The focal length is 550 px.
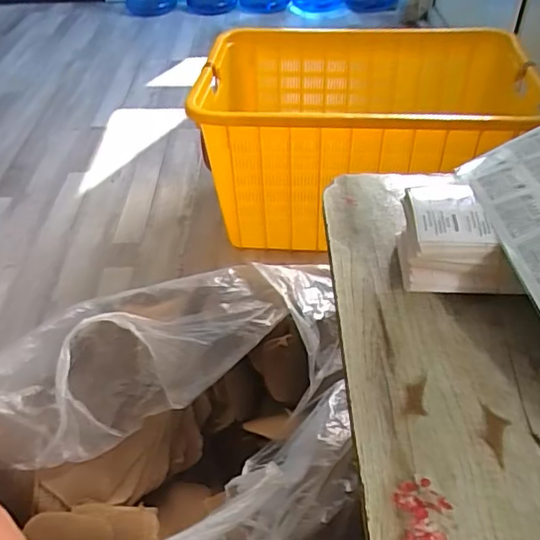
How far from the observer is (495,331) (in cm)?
47.4

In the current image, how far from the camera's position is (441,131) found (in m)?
1.146

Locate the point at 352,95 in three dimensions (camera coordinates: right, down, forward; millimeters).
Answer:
(237, -505, 1606)

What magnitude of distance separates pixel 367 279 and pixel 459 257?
0.097 metres

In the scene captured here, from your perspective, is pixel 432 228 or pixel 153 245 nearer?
pixel 432 228

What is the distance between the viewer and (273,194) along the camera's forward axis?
131.1cm

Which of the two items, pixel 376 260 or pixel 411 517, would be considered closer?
pixel 411 517

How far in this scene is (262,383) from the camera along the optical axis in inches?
31.37

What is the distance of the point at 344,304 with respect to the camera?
0.496 meters

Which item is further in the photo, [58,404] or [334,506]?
[58,404]

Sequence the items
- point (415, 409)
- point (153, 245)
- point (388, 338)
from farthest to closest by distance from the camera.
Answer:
point (153, 245)
point (388, 338)
point (415, 409)

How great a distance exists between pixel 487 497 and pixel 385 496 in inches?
2.67

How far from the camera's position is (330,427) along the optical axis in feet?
1.950

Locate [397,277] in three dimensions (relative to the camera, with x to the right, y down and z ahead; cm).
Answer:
(12.1, 0.7, 52.3)

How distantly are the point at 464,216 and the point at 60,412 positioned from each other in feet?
1.701

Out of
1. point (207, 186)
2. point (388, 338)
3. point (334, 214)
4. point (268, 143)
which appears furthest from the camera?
point (207, 186)

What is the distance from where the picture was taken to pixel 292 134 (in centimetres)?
115.2

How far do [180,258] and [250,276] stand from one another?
2.151ft

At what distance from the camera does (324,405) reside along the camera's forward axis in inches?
24.95

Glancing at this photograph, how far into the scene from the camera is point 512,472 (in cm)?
37.8

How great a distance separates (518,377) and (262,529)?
0.284 meters

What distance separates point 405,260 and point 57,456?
46.8cm

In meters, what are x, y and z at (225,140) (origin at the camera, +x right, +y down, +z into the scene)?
(-0.096, -0.280, 1.195)
